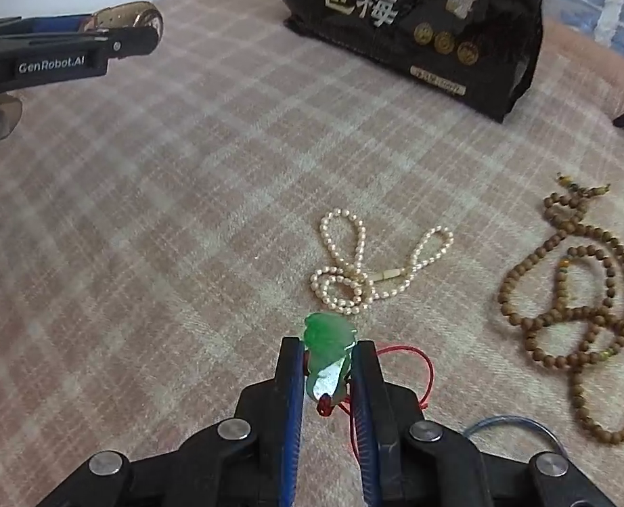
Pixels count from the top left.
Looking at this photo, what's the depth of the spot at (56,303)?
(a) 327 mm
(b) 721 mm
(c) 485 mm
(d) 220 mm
d
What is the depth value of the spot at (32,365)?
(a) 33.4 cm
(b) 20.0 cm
b
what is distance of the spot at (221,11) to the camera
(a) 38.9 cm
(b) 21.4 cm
a
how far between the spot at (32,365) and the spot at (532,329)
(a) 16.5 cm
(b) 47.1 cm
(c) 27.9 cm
c
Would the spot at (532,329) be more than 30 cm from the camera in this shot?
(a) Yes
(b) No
b
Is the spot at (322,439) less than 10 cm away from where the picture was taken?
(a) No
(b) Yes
a
